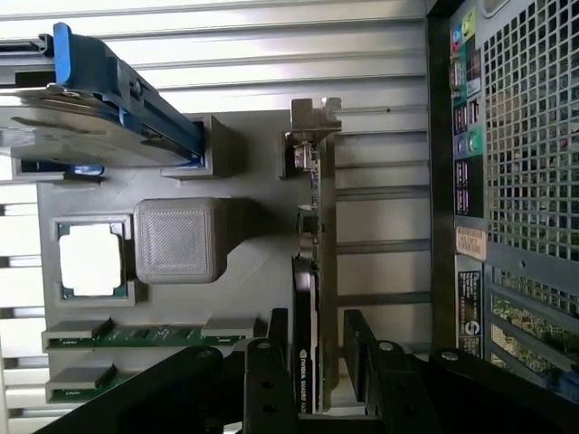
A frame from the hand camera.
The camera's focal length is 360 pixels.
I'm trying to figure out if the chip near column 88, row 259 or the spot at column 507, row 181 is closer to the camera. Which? spot at column 507, row 181
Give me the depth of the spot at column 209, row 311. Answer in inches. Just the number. 10
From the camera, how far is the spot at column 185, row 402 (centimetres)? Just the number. 9
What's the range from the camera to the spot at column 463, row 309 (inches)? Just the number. 10
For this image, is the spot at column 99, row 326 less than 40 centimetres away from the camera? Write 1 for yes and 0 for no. 1
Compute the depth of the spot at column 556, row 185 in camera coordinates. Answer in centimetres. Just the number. 15
